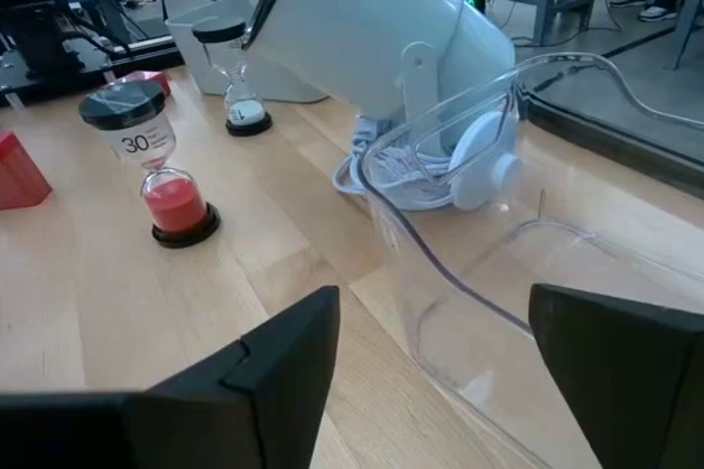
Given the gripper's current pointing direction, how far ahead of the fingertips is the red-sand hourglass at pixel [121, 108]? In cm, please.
That'd be 15 cm.
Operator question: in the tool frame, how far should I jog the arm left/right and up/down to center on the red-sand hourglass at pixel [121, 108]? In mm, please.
The gripper should go 166 mm left and 38 mm up.
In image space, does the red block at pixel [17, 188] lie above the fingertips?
Yes.
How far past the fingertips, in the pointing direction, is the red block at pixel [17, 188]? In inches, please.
About 9 in along the axis.
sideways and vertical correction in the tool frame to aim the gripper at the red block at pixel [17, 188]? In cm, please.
The in-plane displacement from the gripper axis to the red block at pixel [17, 188] amounts to 32 cm left and 3 cm down.
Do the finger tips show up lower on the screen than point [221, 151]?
Yes.
